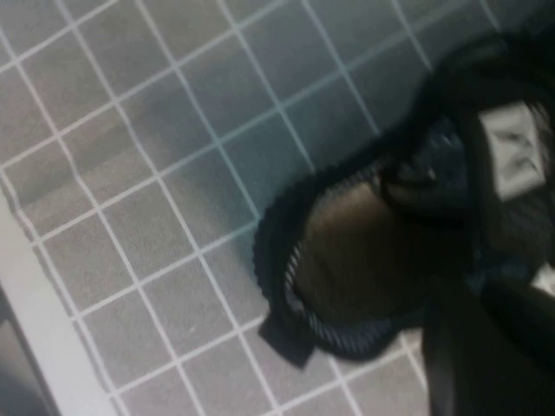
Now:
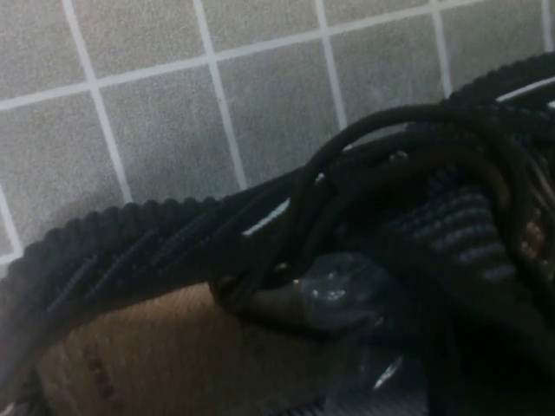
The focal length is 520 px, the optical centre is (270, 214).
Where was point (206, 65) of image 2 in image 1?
[341, 75]
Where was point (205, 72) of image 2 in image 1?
[341, 80]
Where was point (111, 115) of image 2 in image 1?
[293, 122]
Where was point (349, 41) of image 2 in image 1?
[429, 32]
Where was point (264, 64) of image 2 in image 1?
[377, 64]
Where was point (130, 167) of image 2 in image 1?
[310, 150]
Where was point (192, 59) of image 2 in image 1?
[332, 75]
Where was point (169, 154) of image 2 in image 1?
[332, 135]
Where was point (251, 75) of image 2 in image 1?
[371, 73]
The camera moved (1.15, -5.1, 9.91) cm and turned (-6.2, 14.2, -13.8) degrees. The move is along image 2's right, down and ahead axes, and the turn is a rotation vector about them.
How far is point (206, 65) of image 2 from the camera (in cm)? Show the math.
In image 1: (341, 75)
Lens distortion: small
Without the rotation = (341, 75) rotated by (6.2, -14.2, 13.8) degrees = (252, 21)
Disparity in x = 252 - 206 = 46 px
Pixels from centre = 252 - 270 = -18 px
Depth = (focal length × move right - pixels from centre × move ahead) / disparity = (520 × 1.15 - (-18) × 9.91) / 46 = (598 - (-178.38)) / 46 = 776.38 / 46 = 16.9 cm
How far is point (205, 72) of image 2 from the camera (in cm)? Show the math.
In image 1: (341, 80)
Lens distortion: small
Without the rotation = (341, 80) rotated by (6.2, -14.2, 13.8) degrees = (250, 26)
Disparity in y = 26 - 72 = -46 px
Pixels from centre = 26 - 214 = -188 px
Depth = (focal length × move down - pixels from centre × move ahead) / disparity = (520 × (-5.1) - (-188) × 9.91) / (-46) = (-2652 - (-1863.08)) / (-46) = -788.92 / (-46) = 17.2 cm
